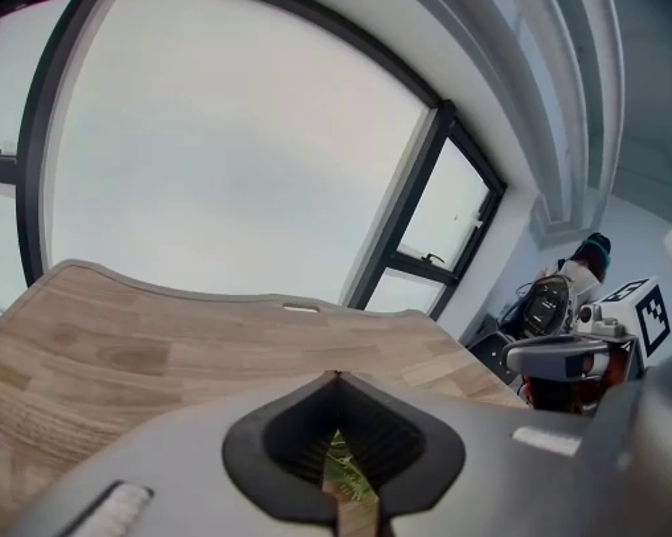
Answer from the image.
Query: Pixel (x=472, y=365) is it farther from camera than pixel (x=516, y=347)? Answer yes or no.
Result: yes
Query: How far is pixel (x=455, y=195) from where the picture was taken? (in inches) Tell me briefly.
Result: Looks like 47.0 inches.
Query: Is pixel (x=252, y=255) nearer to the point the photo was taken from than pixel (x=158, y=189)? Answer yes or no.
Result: no
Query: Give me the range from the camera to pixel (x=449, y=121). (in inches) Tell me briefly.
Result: Somewhere near 32.7 inches.
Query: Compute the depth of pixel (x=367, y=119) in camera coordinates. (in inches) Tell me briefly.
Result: Maybe 31.2 inches.
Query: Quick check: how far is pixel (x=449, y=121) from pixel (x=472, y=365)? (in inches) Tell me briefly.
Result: Roughly 46.0 inches in a straight line.
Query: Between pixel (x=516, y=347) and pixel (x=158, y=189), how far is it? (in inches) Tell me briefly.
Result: About 40.7 inches.
